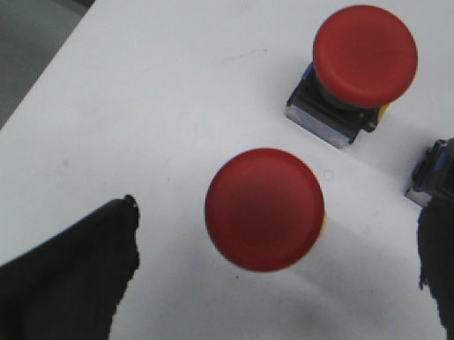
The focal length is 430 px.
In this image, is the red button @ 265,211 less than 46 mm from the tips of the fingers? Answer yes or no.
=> yes
